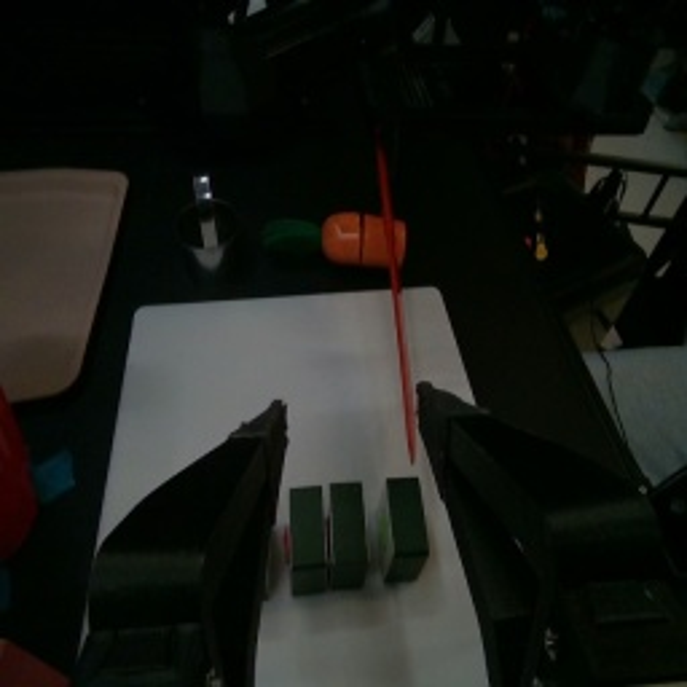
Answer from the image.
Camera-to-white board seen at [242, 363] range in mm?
304
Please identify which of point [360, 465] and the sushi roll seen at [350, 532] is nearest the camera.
sushi roll seen at [350, 532]
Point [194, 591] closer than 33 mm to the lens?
Nope
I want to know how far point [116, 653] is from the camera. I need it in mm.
68
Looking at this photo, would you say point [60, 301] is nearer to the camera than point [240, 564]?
Nope
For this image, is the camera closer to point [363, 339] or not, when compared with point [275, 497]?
Nope
